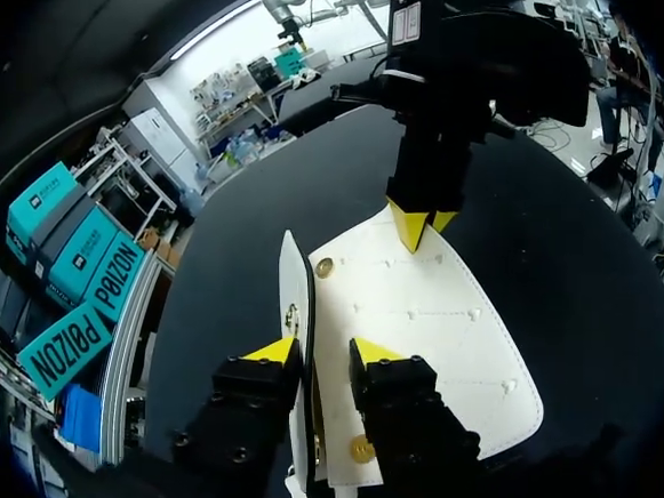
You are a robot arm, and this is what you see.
Work out how far the spot at (226,97) is from the camera's viewpoint. Report lengths in cm. A rough figure will do. Digits only. 352
For the spot at (209,314) and the spot at (180,284), which is farther from the camera? spot at (180,284)
Distance of the spot at (180,284) relative to the spot at (146,95) in cm? A rough figure will do. Digits only. 473
Report the point-to-point distance between the spot at (210,288) and the spot at (226,97). Report lengths in cm. A rough figure will do. Digits only. 461
How far away does the spot at (210,288) sit from the point where this was shot in cm? A rough figure will do. Digits only. 36
How far are the spot at (209,314) and the spot at (330,206) from each other in cm? A rough figure will do. Digits only. 24
